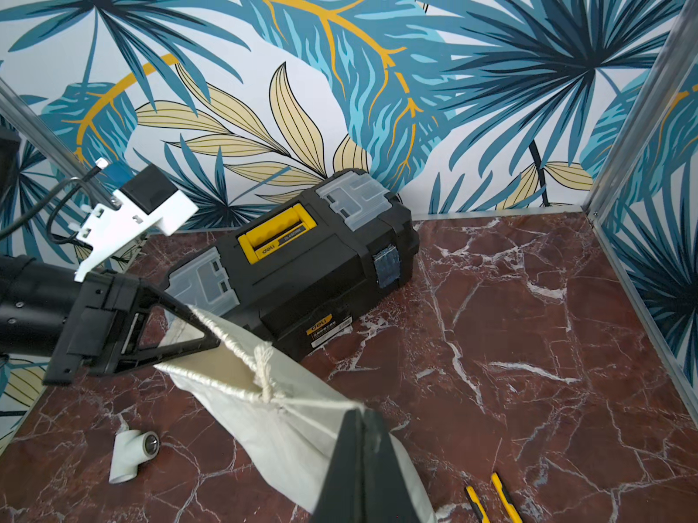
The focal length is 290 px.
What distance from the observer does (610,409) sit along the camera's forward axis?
0.414 m

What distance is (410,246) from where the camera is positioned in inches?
20.09

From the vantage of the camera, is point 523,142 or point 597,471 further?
point 523,142

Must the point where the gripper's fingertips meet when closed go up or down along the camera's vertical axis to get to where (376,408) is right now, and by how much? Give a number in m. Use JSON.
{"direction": "down", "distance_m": 0.172}

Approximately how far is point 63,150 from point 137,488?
2.275 feet

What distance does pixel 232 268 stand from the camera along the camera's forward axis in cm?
46.6

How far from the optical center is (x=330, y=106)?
0.570 metres

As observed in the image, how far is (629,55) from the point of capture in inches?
17.78

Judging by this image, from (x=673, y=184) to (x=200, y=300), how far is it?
0.771 m

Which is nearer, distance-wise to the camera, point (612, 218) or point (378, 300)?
point (378, 300)

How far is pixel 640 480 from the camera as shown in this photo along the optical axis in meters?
0.365

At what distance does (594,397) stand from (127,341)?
581 millimetres

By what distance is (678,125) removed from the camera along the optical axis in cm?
44.7

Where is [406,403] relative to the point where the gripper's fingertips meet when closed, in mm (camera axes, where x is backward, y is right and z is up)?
(-377, 89, -164)

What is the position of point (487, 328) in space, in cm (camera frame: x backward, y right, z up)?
(-51.7, 25.0, -11.2)

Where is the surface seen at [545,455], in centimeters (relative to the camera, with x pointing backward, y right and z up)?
(-39.9, 27.4, -25.1)

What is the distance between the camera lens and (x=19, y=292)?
0.190 meters

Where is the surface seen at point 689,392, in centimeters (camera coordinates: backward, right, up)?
(-42.7, 52.0, -18.6)

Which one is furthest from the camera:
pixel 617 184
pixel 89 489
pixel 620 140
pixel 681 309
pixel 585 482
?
pixel 617 184

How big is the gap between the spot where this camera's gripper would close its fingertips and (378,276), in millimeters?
409

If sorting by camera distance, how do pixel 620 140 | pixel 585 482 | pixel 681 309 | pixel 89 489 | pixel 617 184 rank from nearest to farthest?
1. pixel 585 482
2. pixel 681 309
3. pixel 89 489
4. pixel 620 140
5. pixel 617 184

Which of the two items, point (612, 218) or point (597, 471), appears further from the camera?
point (612, 218)

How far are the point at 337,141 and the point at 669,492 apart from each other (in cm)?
71.4

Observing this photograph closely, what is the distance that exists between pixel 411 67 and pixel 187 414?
0.691 meters

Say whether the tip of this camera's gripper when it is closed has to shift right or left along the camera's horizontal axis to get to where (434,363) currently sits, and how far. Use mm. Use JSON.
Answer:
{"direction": "right", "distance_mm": 143}

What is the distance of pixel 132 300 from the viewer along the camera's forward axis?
0.669ft

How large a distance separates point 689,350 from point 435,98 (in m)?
0.574
